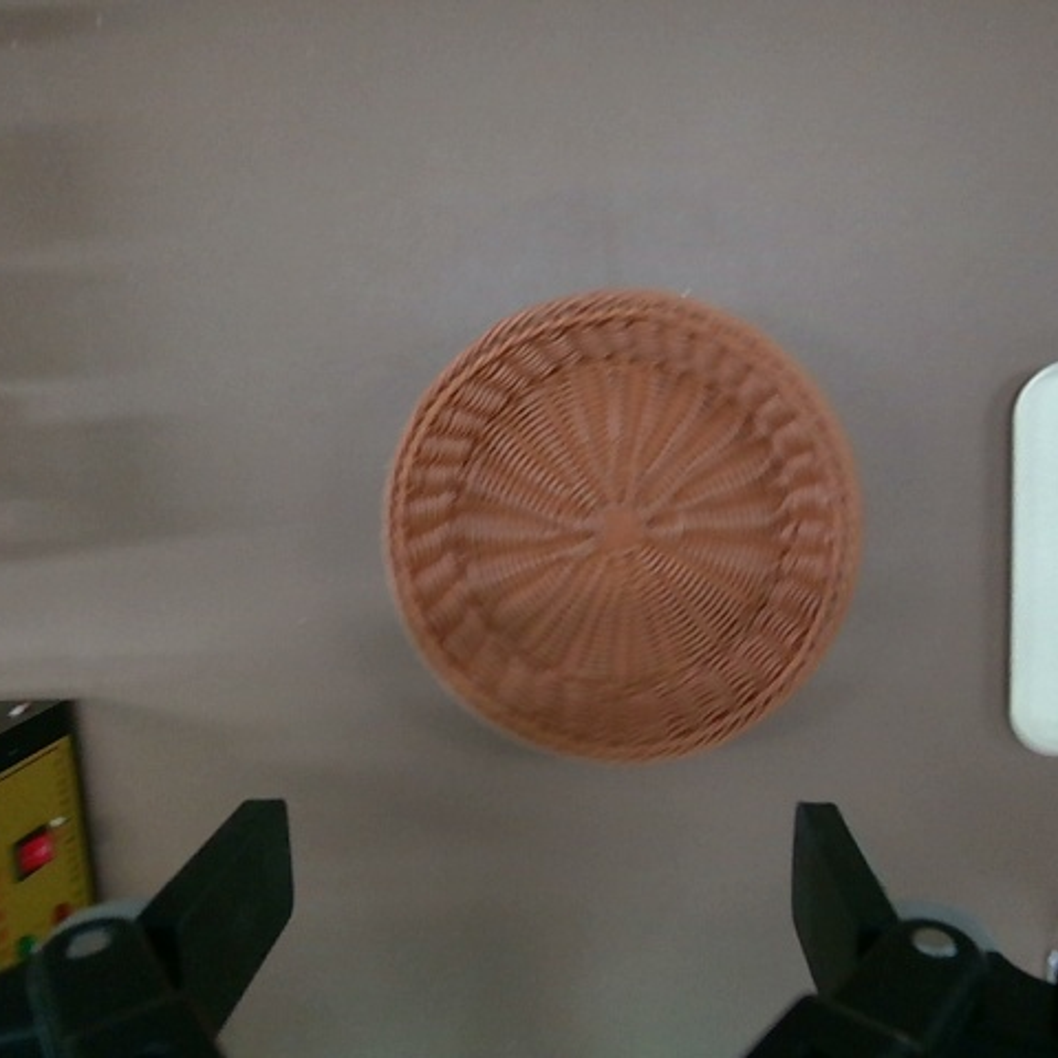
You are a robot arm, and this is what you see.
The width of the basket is 28.9 cm.
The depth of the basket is 56.3 cm.
